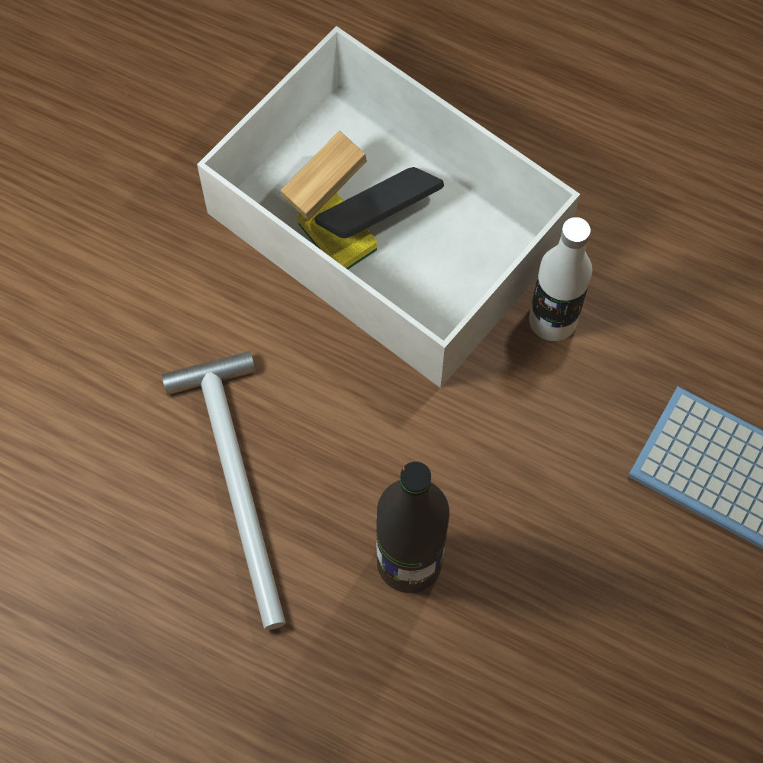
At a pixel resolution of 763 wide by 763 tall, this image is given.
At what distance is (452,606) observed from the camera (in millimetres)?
1681

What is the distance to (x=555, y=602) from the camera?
1683mm

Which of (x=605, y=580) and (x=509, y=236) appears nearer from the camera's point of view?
(x=605, y=580)

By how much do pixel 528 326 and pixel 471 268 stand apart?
10.4cm

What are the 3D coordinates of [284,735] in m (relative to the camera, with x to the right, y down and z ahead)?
(-0.107, 0.391, 1.624)

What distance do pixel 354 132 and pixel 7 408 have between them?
0.569 metres

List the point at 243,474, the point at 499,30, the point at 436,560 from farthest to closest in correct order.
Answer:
the point at 499,30, the point at 243,474, the point at 436,560

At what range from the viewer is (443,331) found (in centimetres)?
181.1

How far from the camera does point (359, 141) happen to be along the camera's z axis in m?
1.916

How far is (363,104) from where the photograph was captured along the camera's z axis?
193.7cm

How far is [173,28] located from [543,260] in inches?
25.54

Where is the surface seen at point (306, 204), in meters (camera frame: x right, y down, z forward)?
(-0.093, -0.218, 1.813)

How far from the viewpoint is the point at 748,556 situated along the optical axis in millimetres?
1705

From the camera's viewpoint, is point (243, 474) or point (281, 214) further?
point (281, 214)

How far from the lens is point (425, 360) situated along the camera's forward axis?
174.8 cm

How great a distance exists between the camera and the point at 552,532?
1.715m

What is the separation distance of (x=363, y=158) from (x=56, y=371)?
46.0 cm
